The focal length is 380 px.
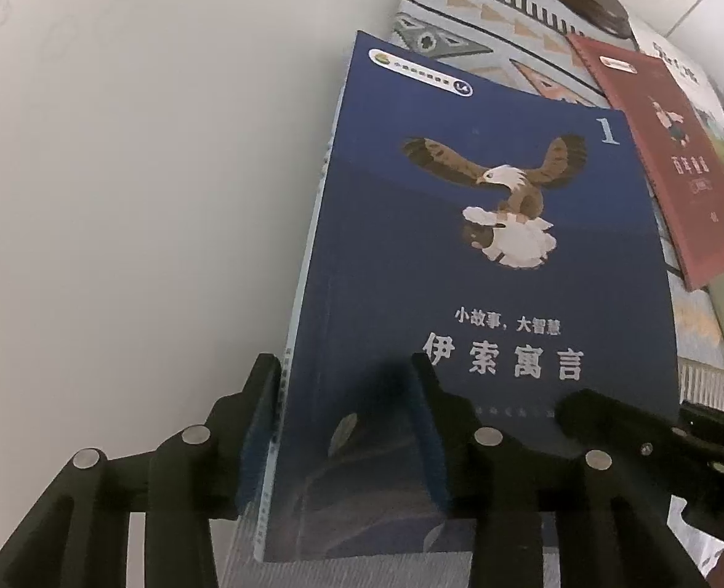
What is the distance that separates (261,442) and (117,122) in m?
0.16

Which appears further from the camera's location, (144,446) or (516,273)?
(516,273)

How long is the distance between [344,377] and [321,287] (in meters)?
0.03

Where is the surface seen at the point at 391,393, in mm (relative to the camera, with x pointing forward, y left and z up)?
(123, -10, -33)

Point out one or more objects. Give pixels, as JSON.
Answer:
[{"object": "red book", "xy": [672, 152]}]

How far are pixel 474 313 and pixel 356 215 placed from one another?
5.7 centimetres

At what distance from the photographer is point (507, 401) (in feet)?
0.42

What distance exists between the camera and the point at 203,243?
138 millimetres

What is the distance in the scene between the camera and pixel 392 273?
13.4 cm

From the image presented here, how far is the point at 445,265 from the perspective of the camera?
13.9cm

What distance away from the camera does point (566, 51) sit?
0.22 meters

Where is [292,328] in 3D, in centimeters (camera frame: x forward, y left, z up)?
(12.2, 2.3, -1.1)

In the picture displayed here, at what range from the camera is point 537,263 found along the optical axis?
5.71 inches

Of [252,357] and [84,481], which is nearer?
[84,481]

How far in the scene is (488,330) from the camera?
0.14 m

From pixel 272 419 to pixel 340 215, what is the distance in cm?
7.4

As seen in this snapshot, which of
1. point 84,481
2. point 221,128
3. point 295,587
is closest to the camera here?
point 84,481

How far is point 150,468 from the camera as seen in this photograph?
0.207 ft
